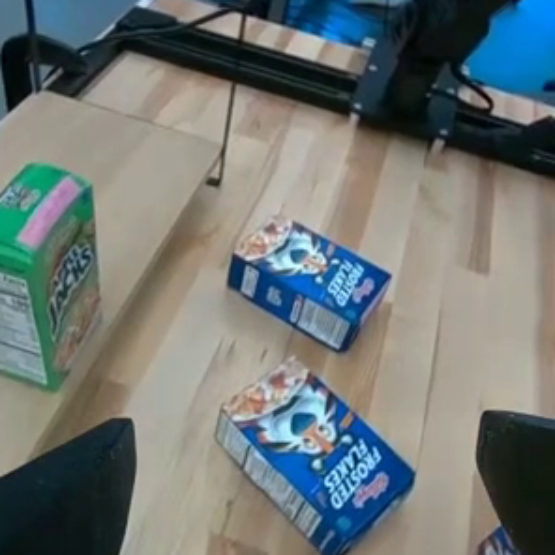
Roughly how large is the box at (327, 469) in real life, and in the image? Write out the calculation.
Real span: about 12.3 cm
Opposite edges: (250, 386), (376, 522)
Span in pixels = sqrt((376 - 250)^2 + (522 - 386)^2) = 185 px
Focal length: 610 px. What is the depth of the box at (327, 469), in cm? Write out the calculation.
Distance = focal length * real span / span in pixels = 610 * 12.3 / 185 = 40.6 cm
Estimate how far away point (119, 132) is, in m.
0.60
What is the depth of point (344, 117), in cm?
75.5
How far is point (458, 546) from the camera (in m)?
0.42
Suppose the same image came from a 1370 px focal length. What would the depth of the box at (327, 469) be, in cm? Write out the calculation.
Distance = focal length * real span / span in pixels = 1370 * 12.3 / 185 = 91.1 cm
